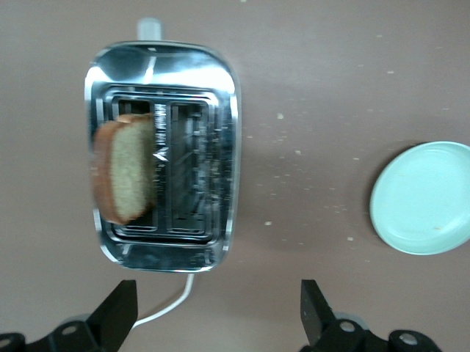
**Question:** From the fingertips, how would one move along the gripper's axes to arrive at the bread slice?
**Answer:** 9.7 cm to the left, then 6.8 cm up, then 10.7 cm forward.

